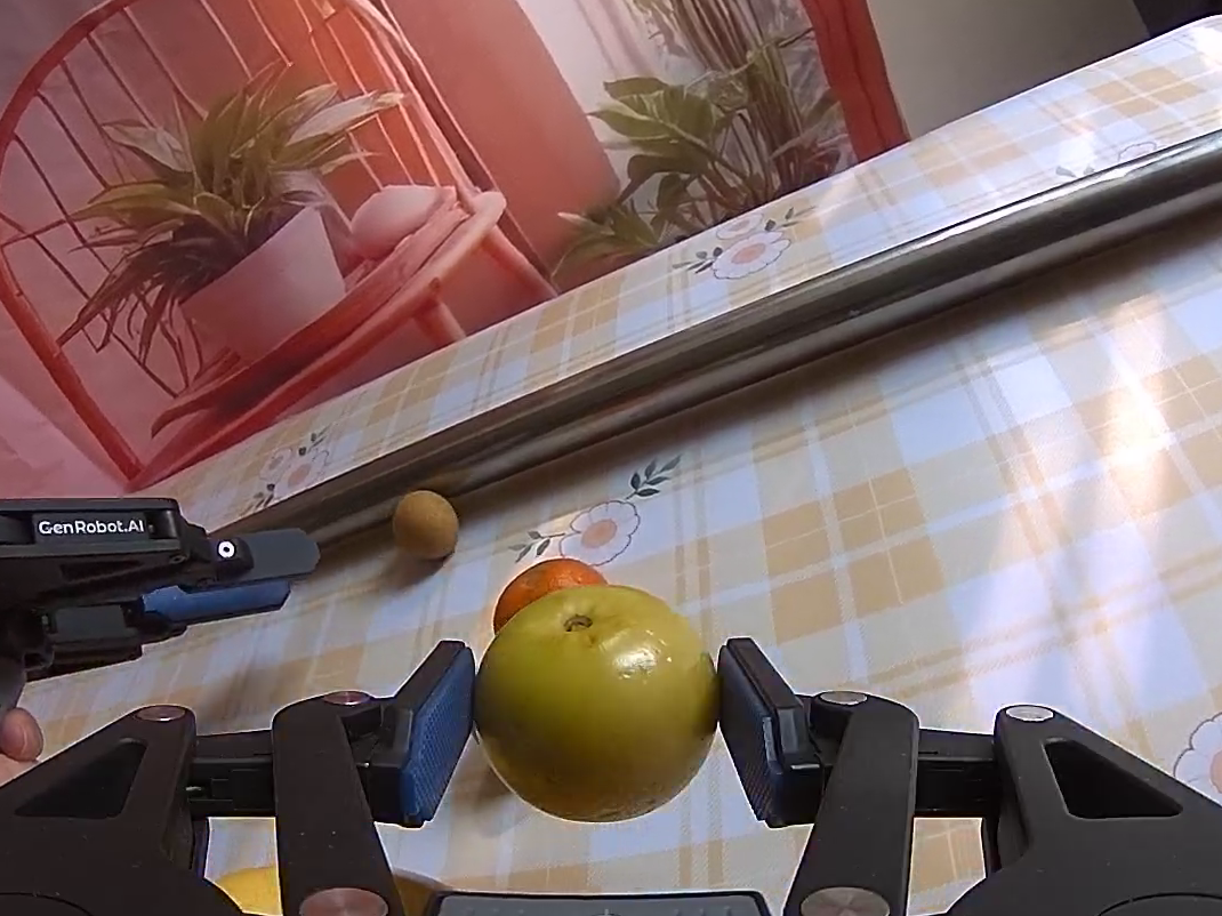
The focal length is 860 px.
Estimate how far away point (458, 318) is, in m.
0.830
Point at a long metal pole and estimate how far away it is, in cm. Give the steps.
Pixel: (923, 278)
Endpoints: (880, 253), (907, 325)
Size in pixels = √((907 - 880)² + (325 - 253)²) = 77 px
Actual size ≈ 2.9 cm
Depth = focal length × actual size / size in pixels = 860 × 2.9 / 77 = 32.4 cm
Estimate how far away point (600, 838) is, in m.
0.226
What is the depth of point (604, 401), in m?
0.342
